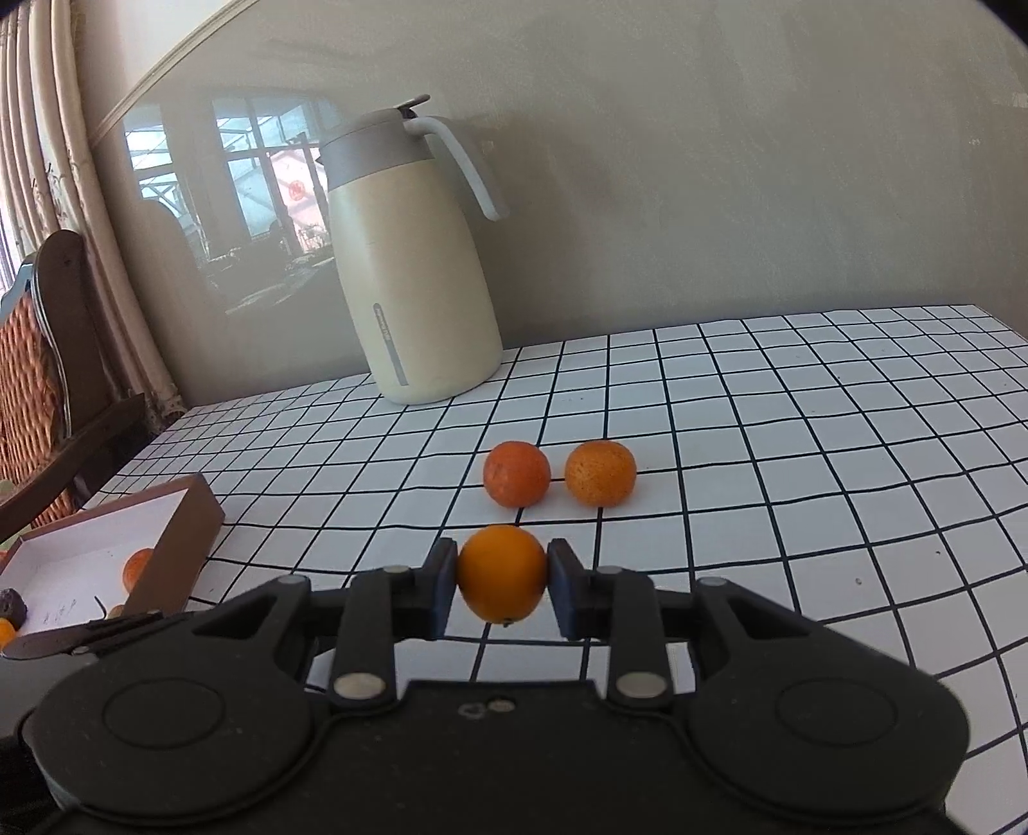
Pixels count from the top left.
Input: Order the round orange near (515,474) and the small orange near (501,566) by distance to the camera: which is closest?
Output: That would be the small orange.
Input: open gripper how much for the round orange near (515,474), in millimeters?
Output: Close to 38 mm.
